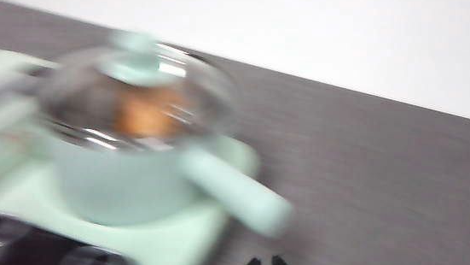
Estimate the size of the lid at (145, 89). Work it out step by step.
Actual size ≈ 15.6 cm
Opposite edges: (38, 92), (233, 88)
Apparent size = √((233 - 38)² + (92 - 88)²) = 195 px
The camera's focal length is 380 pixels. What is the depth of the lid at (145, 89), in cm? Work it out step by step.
Distance from the camera = focal length × actual size / apparent size = 380 × 15.6 / 195 = 30.4 cm
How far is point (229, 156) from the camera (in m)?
0.399
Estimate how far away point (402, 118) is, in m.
0.639
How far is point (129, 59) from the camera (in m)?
0.289
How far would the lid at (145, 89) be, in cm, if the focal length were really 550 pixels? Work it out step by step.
Distance from the camera = focal length × actual size / apparent size = 550 × 15.6 / 195 = 44.0 cm
